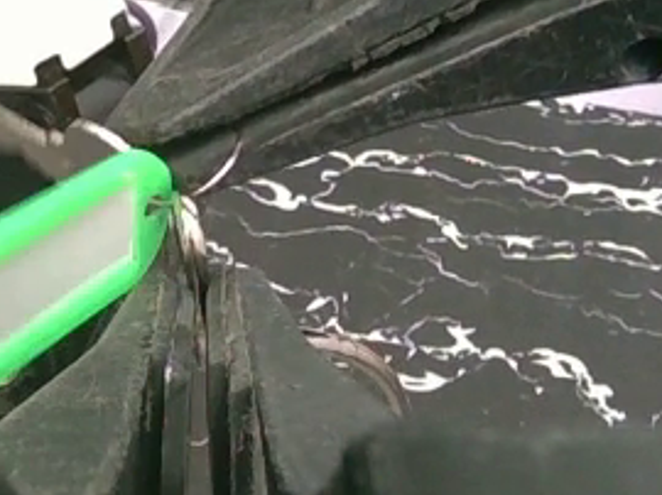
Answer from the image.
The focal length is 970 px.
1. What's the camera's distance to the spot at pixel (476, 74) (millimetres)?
The estimated depth of the spot at pixel (476, 74) from the camera is 144 millimetres.
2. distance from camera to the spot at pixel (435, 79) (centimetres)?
From the lens, the spot at pixel (435, 79) is about 14 centimetres away.
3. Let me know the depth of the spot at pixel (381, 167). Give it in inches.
From where the picture was taken, the spot at pixel (381, 167) is about 24 inches away.
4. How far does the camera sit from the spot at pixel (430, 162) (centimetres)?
Measured from the camera, the spot at pixel (430, 162) is 63 centimetres away.
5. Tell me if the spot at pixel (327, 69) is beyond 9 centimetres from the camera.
yes
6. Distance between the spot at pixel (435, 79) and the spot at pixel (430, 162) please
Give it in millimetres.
The 3D distance between the spot at pixel (435, 79) and the spot at pixel (430, 162) comes to 485 millimetres.
